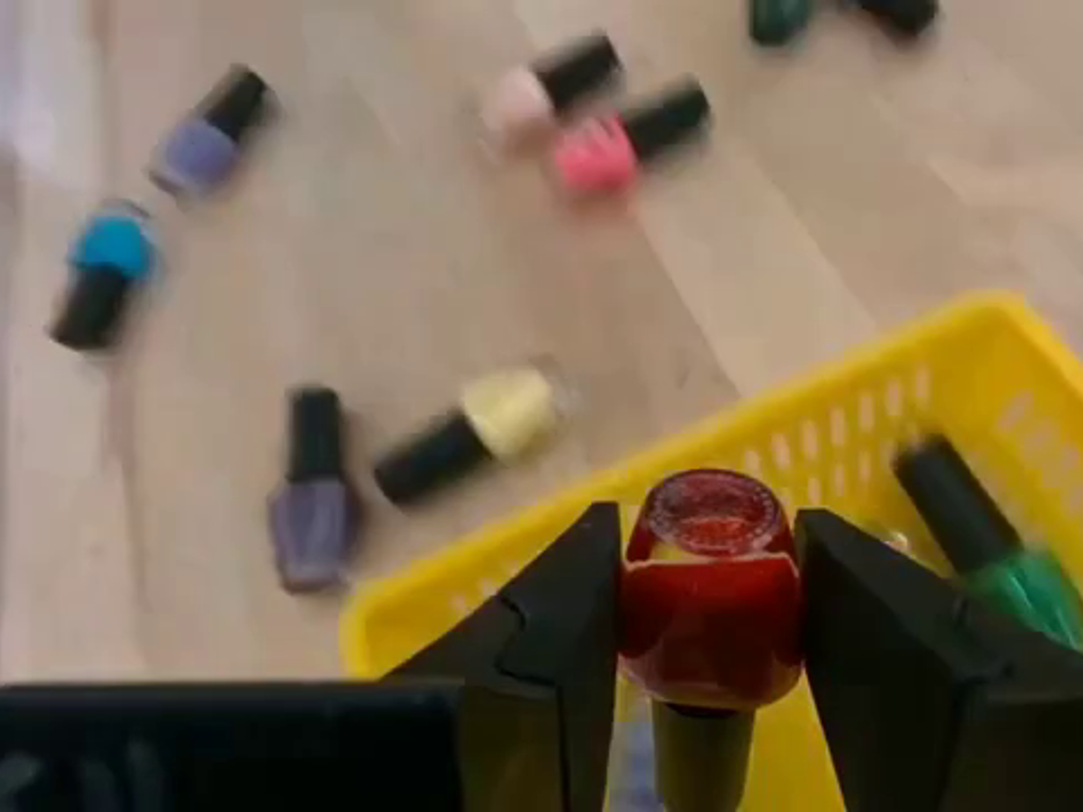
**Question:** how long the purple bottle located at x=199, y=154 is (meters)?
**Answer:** The maximum extent of the purple bottle located at x=199, y=154 is roughly 0.06 meters.

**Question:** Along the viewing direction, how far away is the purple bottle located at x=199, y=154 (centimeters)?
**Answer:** In this image, the depth of the purple bottle located at x=199, y=154 is roughly 29 centimeters.

